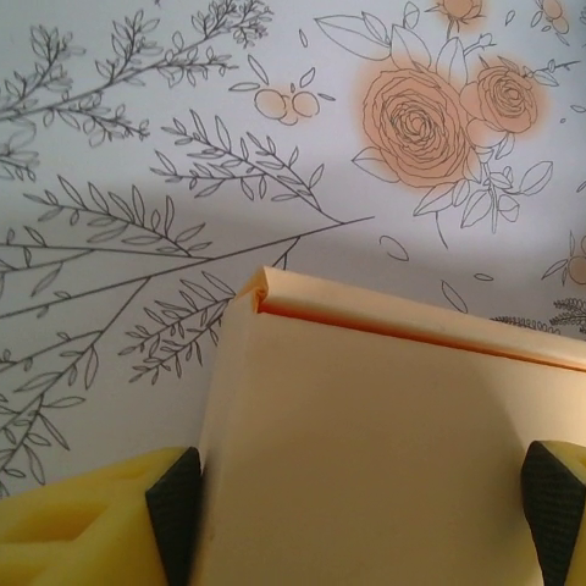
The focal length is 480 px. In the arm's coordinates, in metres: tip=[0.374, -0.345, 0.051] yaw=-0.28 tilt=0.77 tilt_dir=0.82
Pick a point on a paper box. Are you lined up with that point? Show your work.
Paper box: pixel (372, 418)
Spot straight below the gripper: (363, 467)
Error right in the image ≈ -0.004 m
Error up in the image ≈ 0.009 m
Image right, in the arm's axes = (cos(yaw), sin(yaw)) = (cos(-0.28), sin(-0.28)) = (0.961, -0.276)
Image up, in the arm's axes = (-sin(yaw), cos(yaw)) = (0.276, 0.961)
Move = error right × image right + error up × image up = -0.004 × (0.961, -0.276) + 0.009 × (0.276, 0.961) = (-0.001, 0.010) m
Goal = tip + move = (0.374, -0.345) + (-0.001, 0.010) = (0.373, -0.335) m
Distance to move = √((-0.001)² + 0.010²) = 0.010 m
Lined up (within 0.02 m)? 0.010 < 0.02, so yes
